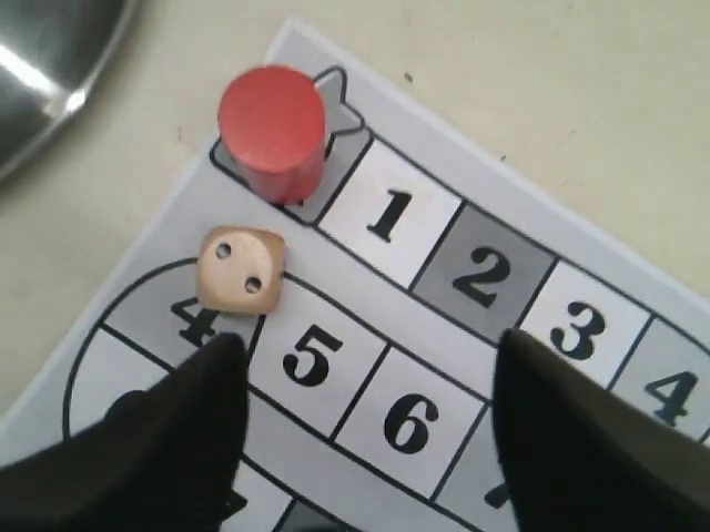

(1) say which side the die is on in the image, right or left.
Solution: left
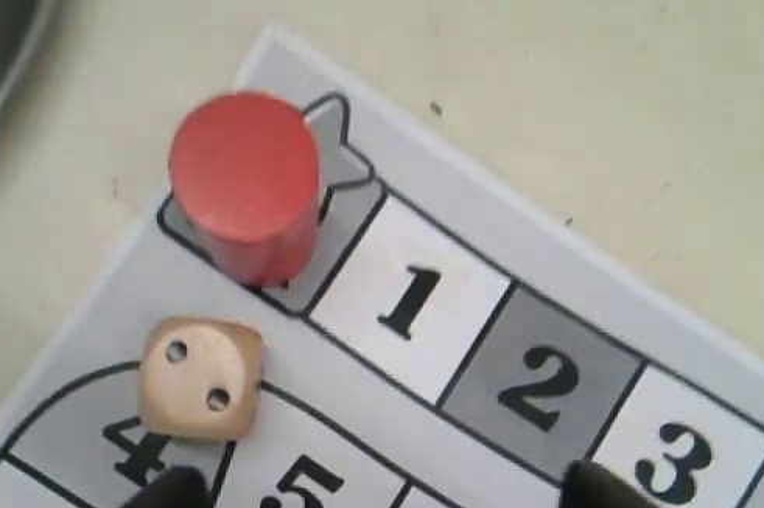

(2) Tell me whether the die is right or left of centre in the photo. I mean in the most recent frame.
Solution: left
